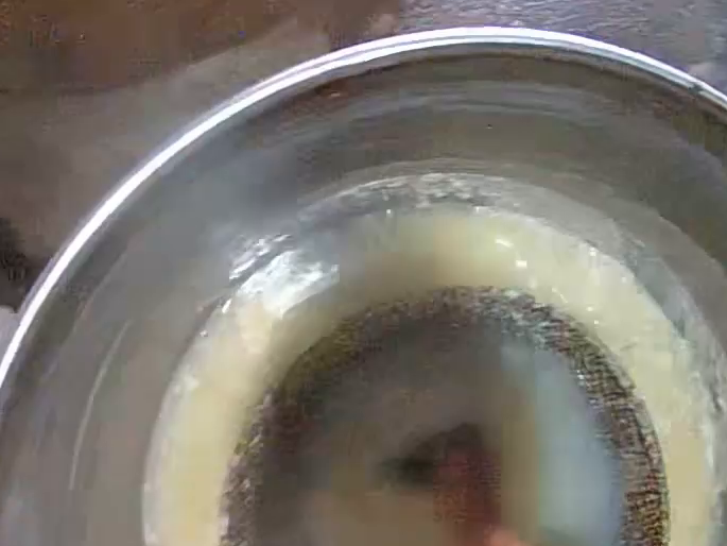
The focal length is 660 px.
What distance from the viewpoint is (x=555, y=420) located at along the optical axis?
0.76m

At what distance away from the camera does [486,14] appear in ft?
4.03

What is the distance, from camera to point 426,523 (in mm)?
718

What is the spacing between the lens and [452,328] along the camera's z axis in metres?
0.73

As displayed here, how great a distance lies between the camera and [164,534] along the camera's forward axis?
723 millimetres

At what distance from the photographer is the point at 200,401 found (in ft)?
2.48

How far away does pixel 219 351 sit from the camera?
30.38 inches

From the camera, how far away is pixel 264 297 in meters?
0.78

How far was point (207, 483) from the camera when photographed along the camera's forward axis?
735mm
